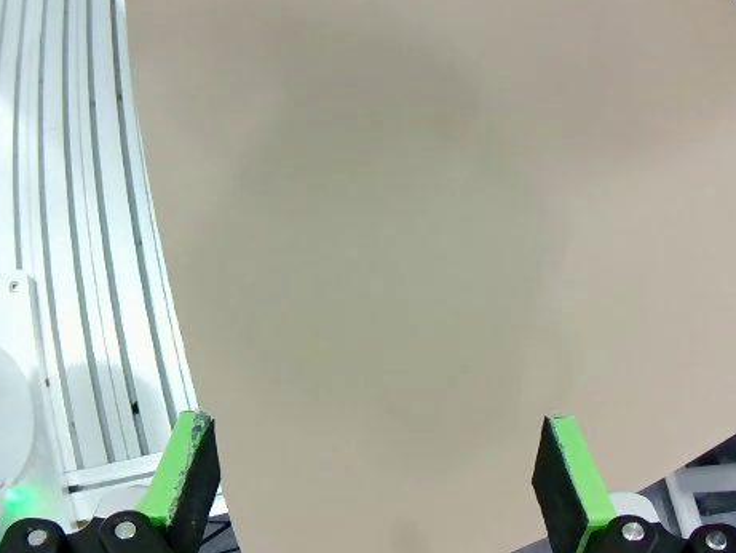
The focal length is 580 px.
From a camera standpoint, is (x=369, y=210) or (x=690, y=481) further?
(x=690, y=481)

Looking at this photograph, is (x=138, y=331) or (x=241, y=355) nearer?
(x=241, y=355)

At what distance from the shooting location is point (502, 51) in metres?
0.408

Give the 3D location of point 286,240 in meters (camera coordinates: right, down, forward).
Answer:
(-0.049, -0.022, 0.345)

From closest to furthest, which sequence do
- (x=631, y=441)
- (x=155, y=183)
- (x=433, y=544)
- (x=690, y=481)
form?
(x=433, y=544), (x=631, y=441), (x=155, y=183), (x=690, y=481)

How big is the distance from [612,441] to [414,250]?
0.171 m

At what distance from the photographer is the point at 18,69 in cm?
54.0

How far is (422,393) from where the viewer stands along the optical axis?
32.3 cm

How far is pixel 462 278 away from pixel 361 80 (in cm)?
15.6

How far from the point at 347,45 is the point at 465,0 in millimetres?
111

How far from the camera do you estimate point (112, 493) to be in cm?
40.7

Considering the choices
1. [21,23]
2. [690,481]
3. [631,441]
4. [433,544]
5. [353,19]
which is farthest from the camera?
[690,481]

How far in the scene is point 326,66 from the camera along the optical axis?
0.389 meters

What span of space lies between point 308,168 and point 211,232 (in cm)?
7.4

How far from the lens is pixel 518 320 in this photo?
342 mm

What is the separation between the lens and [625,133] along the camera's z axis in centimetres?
39.5

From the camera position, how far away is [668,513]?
116.5cm

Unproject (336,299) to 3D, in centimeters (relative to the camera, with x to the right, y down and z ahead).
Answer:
(-1.9, 1.4, 33.6)

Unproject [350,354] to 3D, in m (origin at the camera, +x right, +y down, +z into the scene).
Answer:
(-0.010, 0.044, 0.327)

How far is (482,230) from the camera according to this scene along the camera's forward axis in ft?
1.177

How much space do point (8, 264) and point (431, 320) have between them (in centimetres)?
40.1

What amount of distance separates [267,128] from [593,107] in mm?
240

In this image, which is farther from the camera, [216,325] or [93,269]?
[93,269]
